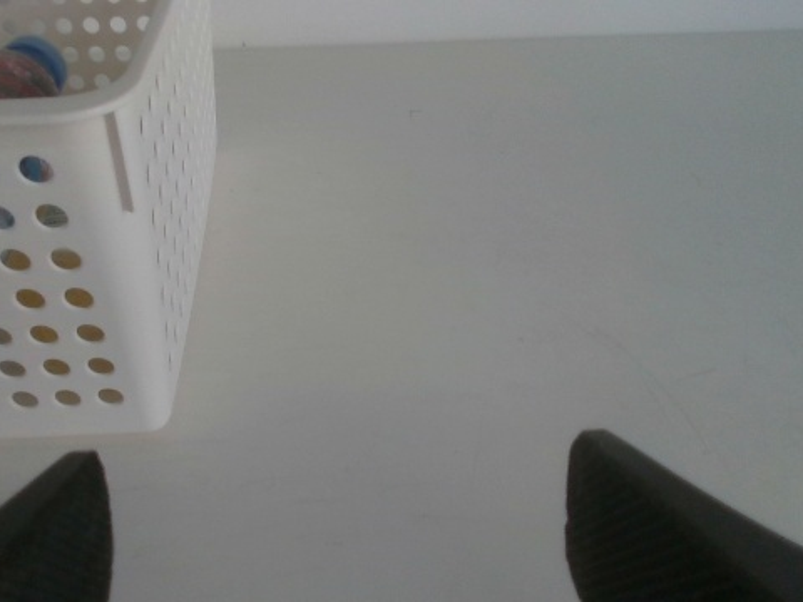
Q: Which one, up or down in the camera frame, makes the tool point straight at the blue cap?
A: up
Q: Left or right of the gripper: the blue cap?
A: left
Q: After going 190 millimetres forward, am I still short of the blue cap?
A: yes
